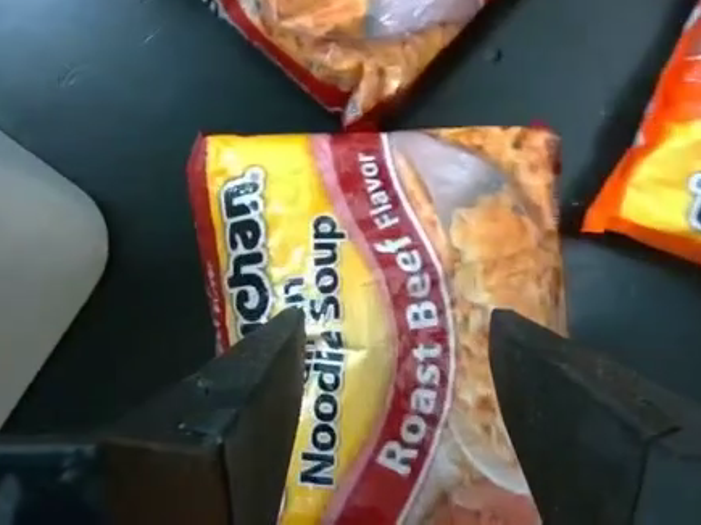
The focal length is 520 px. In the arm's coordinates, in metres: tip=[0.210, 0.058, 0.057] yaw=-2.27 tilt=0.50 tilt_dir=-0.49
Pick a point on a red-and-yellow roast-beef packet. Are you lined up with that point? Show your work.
Red-and-yellow roast-beef packet: pixel (379, 285)
Where the gripper would land: (401, 327)
Offset right in the image ≈ -0.005 m
Offset up in the image ≈ 0.011 m
Image right, in the arm's axes = (cos(yaw), sin(yaw)) = (cos(-2.27), sin(-2.27)) = (-0.644, -0.765)
Image up, in the arm's axes = (-sin(yaw), cos(yaw)) = (0.765, -0.644)
Move = offset right × image right + offset up × image up = -0.005 × (-0.644, -0.765) + 0.011 × (0.765, -0.644) = (0.012, -0.003) m
Target = tip + move = (0.210, 0.058) + (0.012, -0.003) = (0.222, 0.055) m
Distance to move = √(0.012² + (-0.003)²) = 0.012 m
Lined up (within 0.02 m)? 0.012 < 0.02, so yes
